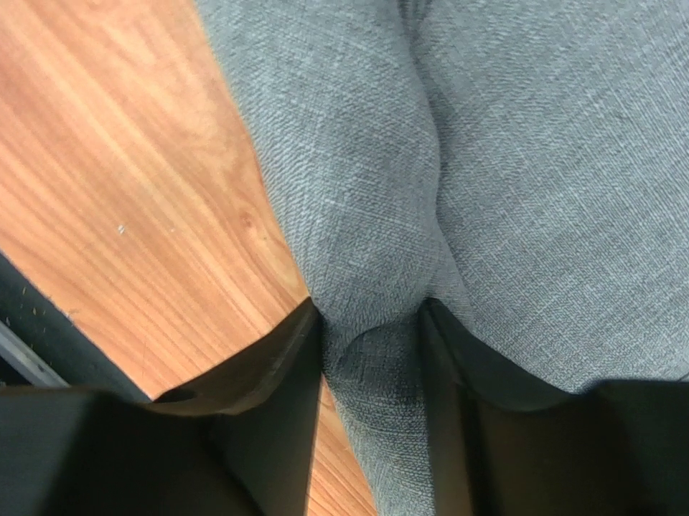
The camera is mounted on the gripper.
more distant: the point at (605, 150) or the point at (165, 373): point at (165, 373)
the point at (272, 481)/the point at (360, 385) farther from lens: point at (360, 385)
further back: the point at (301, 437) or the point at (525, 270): point at (525, 270)
